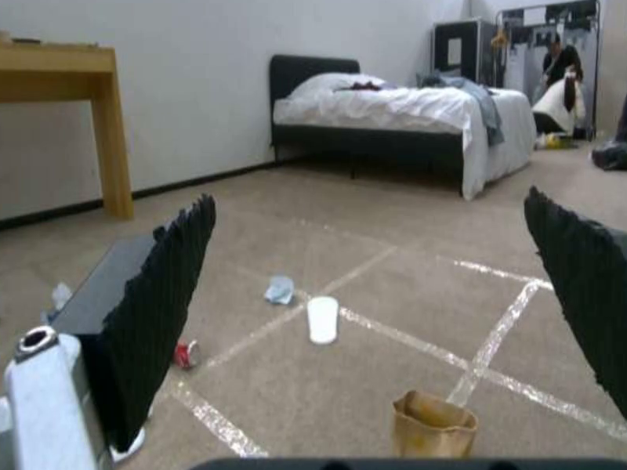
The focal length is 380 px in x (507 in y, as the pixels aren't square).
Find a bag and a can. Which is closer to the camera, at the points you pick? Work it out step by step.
Bag: at (433, 428), depth ≈ 79.5 cm
Can: at (188, 352), depth ≈ 107.6 cm
Comparison: 79.5 < 107.6
Closer to the camera: bag
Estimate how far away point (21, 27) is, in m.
2.267
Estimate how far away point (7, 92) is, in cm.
216.0
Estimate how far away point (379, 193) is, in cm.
283.9
